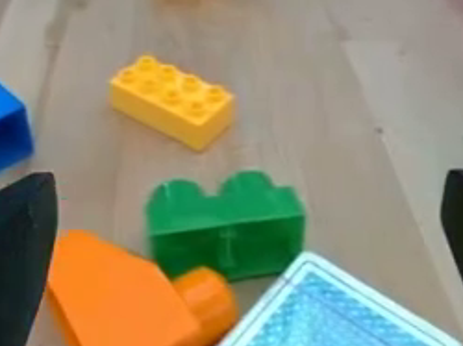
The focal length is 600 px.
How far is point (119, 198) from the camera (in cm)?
29.0
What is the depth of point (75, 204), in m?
0.288
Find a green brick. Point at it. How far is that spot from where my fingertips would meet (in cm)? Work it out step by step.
Where the fingertips would meet: pixel (248, 193), depth ≈ 10.9 cm
Green brick: pixel (228, 222), depth ≈ 23.7 cm
Forward = object depth - fingertip depth = 23.7 - 10.9 = 12.8 cm
Right of the fingertips ≈ 0.5 cm
Down from the fingertips ≈ 3.3 cm
Total distance = sqrt(forward^2 + right^2 + down^2) = sqrt(12.8^2 + 0.5^2 + 3.3^2) = 13.2 cm
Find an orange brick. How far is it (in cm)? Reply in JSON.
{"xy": [128, 304], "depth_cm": 20.8}
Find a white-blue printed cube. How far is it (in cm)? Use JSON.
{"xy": [321, 345], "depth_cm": 21.1}
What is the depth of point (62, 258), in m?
0.224
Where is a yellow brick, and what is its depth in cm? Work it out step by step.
Pixel: (175, 102)
Edges: (117, 72), (228, 128)
Apparent span = sqrt((228 - 117)^2 + (128 - 72)^2) = 124 px
True span ≈ 7.0 cm
Depth = focal length * true span / apparent span = 600 * 7.0 / 124 = 33.9 cm
